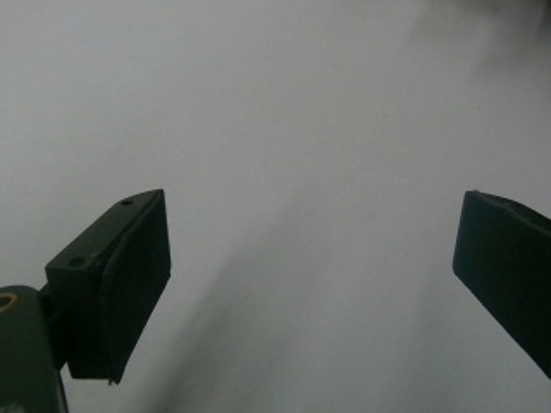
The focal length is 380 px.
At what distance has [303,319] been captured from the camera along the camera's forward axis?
0.142m

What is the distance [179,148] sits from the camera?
0.558 feet

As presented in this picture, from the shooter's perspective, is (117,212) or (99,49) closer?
(117,212)

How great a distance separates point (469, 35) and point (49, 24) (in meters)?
0.256

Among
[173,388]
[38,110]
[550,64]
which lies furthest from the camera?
[550,64]

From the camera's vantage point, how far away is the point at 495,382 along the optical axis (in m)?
0.142

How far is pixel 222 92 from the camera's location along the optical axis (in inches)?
7.49

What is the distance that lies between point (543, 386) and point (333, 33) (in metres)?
0.206

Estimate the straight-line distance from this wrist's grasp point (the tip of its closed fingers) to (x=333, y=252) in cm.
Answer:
5.1

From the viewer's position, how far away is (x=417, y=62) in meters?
0.227

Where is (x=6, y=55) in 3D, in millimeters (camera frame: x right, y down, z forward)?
(-132, -74, 181)

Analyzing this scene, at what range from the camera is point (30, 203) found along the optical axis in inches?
5.79

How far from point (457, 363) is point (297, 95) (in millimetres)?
143

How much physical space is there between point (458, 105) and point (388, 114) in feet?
0.153

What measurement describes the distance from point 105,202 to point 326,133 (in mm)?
107

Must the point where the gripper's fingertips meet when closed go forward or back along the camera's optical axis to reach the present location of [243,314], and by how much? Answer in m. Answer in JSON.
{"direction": "forward", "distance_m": 0.028}

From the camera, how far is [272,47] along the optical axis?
8.38 inches

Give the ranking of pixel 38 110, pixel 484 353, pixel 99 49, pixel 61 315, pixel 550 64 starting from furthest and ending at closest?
1. pixel 550 64
2. pixel 99 49
3. pixel 38 110
4. pixel 484 353
5. pixel 61 315

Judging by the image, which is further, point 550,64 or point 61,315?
point 550,64

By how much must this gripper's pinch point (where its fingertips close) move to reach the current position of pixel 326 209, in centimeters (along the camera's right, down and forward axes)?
(1.3, -0.1, 5.5)

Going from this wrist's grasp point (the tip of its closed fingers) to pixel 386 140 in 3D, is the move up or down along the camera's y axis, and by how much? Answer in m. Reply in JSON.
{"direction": "up", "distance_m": 0.036}

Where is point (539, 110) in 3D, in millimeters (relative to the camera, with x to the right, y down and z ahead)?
(158, -57, 222)

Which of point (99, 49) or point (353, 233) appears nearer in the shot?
point (353, 233)

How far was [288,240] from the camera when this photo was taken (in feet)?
0.514

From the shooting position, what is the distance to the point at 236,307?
0.140 metres

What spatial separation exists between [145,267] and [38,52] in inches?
6.39

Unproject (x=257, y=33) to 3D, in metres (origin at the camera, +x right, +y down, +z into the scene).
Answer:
(-0.010, -0.100, 0.216)
